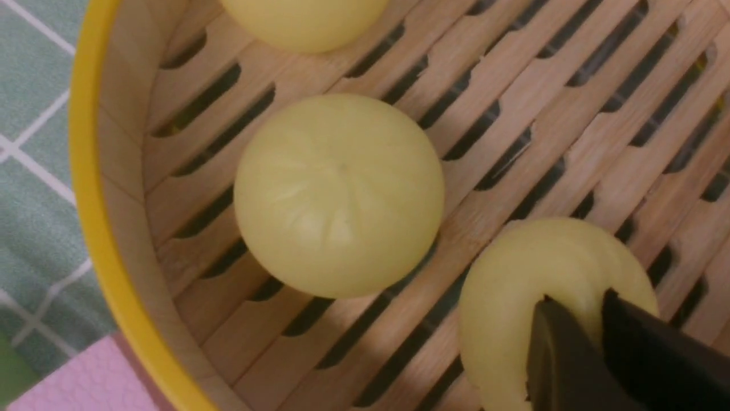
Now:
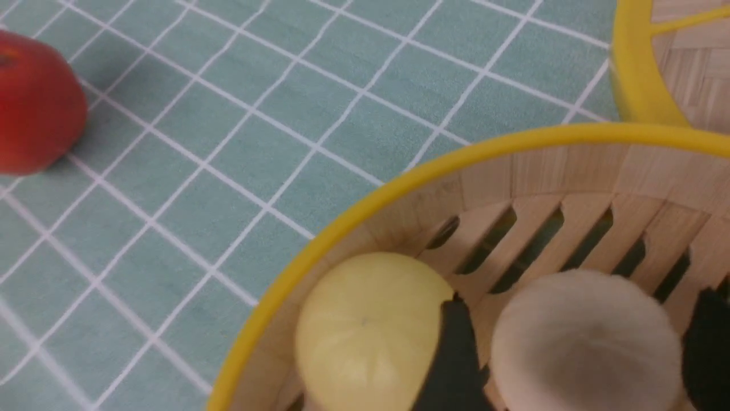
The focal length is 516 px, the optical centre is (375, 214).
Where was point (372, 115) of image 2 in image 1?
out of view
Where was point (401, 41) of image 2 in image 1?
out of view
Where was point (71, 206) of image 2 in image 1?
out of view
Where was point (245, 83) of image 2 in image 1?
out of view
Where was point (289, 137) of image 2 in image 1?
out of view
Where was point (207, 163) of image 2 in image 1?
out of view
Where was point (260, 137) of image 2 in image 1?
out of view
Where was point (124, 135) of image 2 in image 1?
out of view
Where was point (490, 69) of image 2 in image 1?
out of view
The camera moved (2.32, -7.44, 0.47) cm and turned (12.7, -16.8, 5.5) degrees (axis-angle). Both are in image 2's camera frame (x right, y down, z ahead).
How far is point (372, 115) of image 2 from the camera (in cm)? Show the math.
Match in image 1: out of view, so can't triangulate
Estimated depth ≈ 24.1 cm
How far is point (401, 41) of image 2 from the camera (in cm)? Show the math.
Match in image 1: out of view, so can't triangulate
Estimated depth ≈ 25.5 cm
